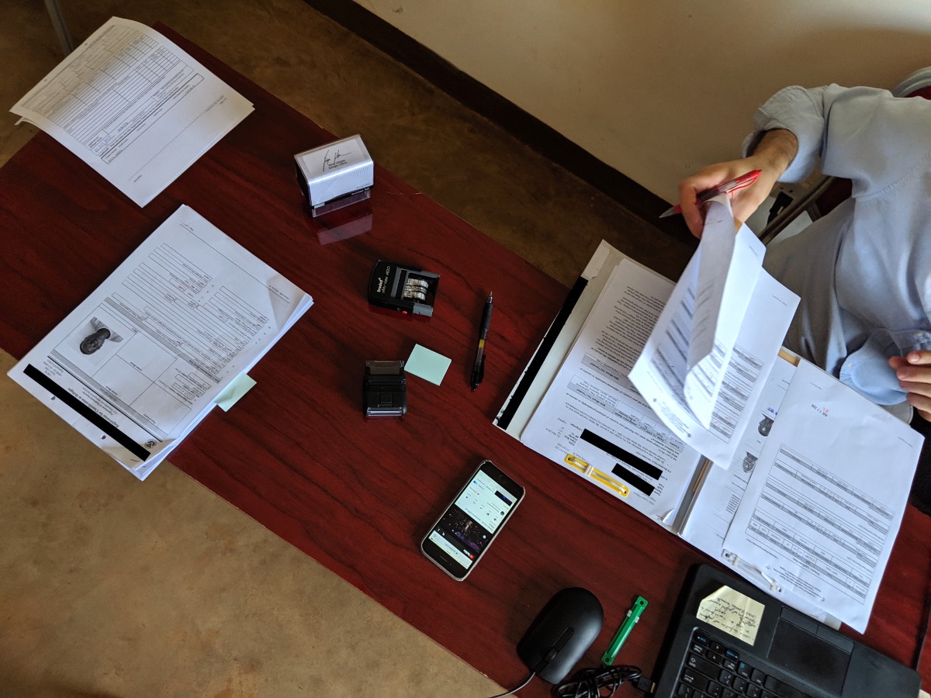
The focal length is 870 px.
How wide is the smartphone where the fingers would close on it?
6.5 cm.

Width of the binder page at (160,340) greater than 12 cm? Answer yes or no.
Yes.

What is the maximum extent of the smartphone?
13.1 cm.

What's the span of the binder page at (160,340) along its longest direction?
29.8 cm.

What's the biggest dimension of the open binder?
48.5 cm.

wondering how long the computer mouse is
10.8 cm.

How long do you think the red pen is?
13.1 cm.

